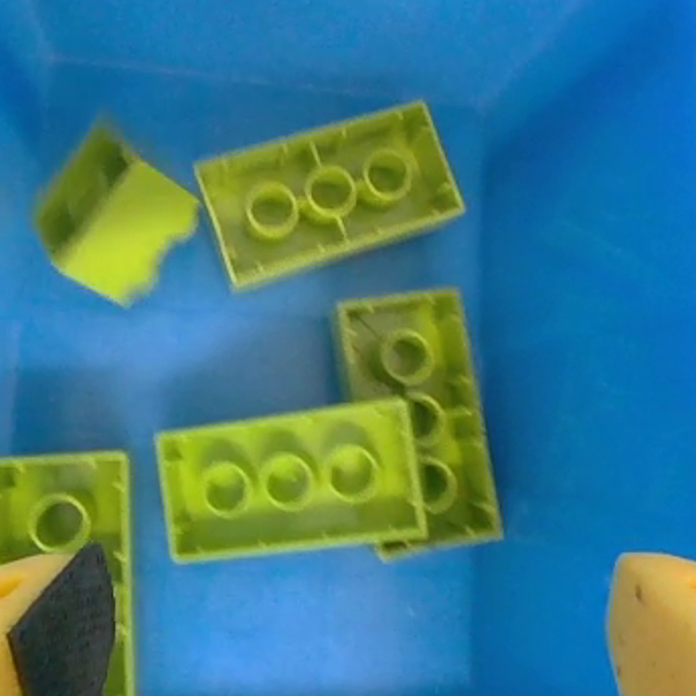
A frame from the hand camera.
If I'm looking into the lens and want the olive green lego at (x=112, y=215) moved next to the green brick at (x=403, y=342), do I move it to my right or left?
Left
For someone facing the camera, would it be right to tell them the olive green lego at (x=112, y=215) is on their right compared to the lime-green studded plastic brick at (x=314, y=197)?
Yes
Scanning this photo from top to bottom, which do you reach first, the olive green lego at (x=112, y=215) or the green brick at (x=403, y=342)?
The olive green lego
